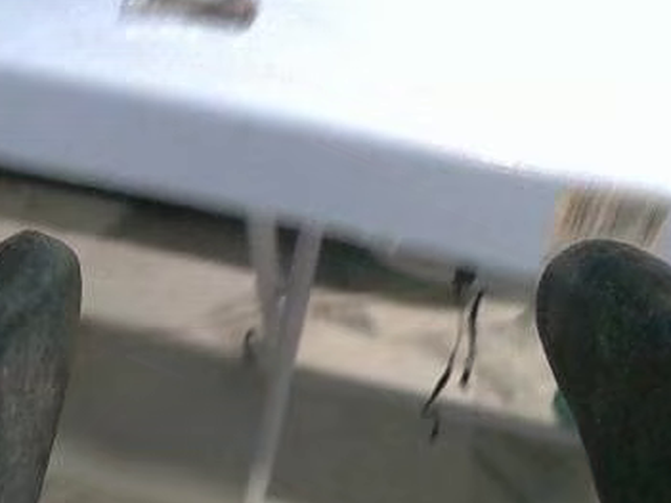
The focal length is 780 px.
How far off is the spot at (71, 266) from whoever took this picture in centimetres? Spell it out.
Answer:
nine centimetres
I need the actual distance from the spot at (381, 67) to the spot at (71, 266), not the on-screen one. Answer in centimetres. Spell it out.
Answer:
twenty-two centimetres
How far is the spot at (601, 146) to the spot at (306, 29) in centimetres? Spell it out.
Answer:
fourteen centimetres
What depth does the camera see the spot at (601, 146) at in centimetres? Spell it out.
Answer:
twenty-five centimetres
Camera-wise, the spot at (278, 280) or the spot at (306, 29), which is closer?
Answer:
the spot at (306, 29)
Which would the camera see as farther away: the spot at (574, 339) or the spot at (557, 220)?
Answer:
the spot at (557, 220)
